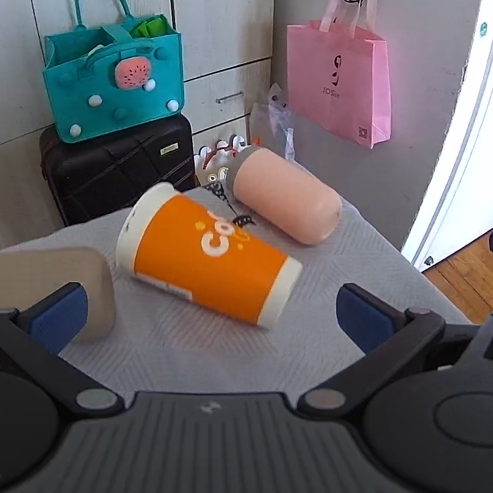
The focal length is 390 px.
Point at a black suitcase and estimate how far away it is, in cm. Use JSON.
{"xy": [120, 171], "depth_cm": 86.1}
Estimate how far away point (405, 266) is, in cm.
34.9
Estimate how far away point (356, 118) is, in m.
0.868
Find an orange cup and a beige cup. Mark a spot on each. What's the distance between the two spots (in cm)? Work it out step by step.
Orange cup: at (208, 265), depth: about 28.6 cm
Beige cup: at (36, 275), depth: about 26.3 cm
Offset in the image plane: about 12.7 cm
Depth offset = 28.6 - 26.3 = 2.3 cm
Total distance = sqrt(offset in the image plane^2 + depth offset^2) = sqrt(12.7^2 + 2.3^2) = 12.9 cm
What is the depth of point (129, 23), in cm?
84.2
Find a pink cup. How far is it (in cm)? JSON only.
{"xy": [286, 201], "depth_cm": 35.8}
